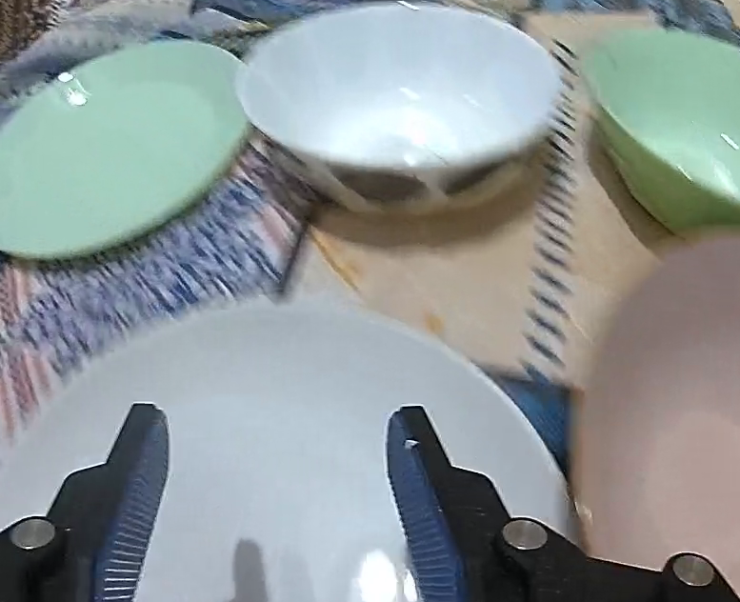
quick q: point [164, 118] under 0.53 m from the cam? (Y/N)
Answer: Y.
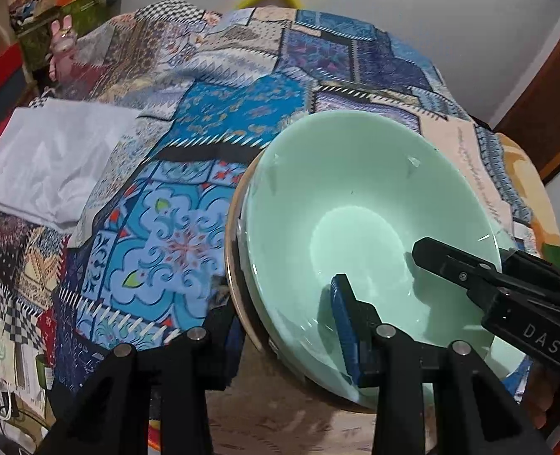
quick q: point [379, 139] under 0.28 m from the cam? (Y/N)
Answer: Y.
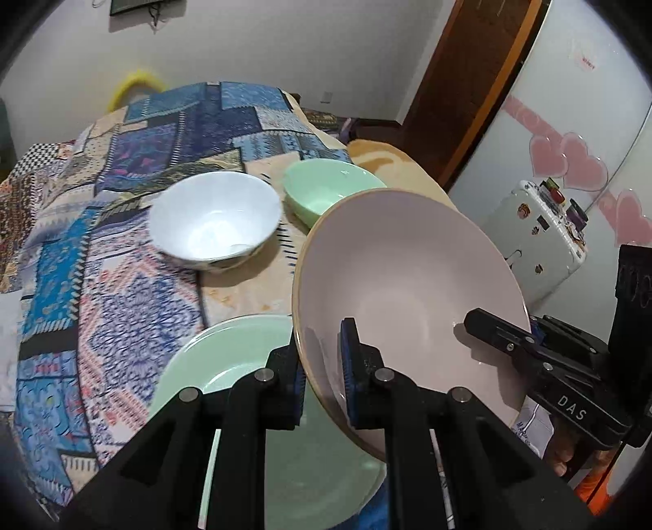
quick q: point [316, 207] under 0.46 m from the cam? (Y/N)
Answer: Y.
